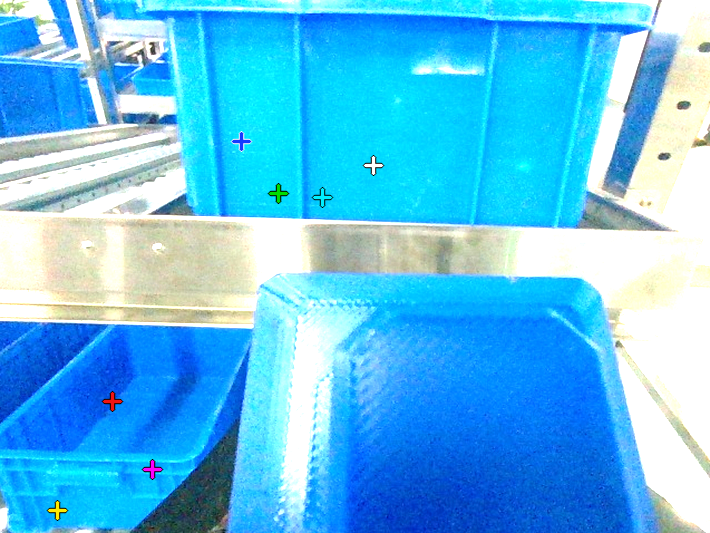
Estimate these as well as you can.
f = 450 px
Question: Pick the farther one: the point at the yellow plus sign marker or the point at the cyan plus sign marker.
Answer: The point at the yellow plus sign marker.

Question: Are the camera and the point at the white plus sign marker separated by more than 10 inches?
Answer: Yes.

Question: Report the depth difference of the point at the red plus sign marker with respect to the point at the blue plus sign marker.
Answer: Around 25.2 inches.

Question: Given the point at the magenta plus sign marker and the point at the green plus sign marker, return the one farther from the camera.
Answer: The point at the magenta plus sign marker.

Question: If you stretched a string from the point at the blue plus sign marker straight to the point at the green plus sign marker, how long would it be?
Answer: Around 1.8 inches.

